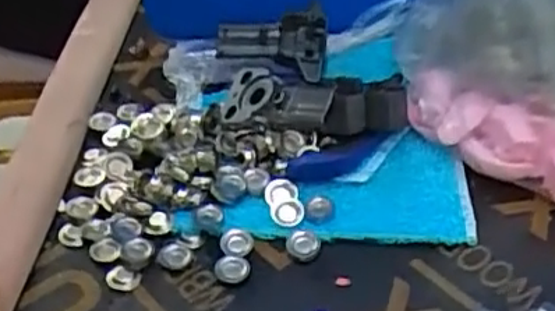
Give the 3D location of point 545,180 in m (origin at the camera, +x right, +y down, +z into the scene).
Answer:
(0.122, 0.011, 0.357)

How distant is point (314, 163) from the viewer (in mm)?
357

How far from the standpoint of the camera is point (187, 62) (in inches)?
16.35

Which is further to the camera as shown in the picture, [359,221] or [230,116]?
[230,116]

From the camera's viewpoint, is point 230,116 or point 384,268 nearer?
point 384,268

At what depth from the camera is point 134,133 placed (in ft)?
1.268

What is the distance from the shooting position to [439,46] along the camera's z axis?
371 mm

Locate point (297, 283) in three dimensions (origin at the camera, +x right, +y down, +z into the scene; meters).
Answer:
(0.008, 0.053, 0.323)

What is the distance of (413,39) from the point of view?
1.286 feet

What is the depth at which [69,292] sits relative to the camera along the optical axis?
1.061ft

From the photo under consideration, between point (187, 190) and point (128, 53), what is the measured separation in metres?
0.131

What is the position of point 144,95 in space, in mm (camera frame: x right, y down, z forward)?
(-72, -32, 422)

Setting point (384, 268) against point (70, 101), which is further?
point (70, 101)

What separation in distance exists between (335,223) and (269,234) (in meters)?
0.029

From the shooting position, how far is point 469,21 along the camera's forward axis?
35.4cm

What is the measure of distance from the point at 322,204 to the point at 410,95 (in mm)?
69

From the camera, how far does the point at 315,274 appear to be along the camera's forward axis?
12.83 inches

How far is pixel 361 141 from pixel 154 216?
10.2cm

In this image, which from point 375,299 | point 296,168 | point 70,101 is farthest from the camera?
point 70,101

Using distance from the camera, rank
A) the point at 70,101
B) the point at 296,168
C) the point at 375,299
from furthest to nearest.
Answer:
the point at 70,101
the point at 296,168
the point at 375,299

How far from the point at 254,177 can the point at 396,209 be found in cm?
6.6

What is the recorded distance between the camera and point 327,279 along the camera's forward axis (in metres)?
0.322

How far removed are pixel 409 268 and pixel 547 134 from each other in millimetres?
92
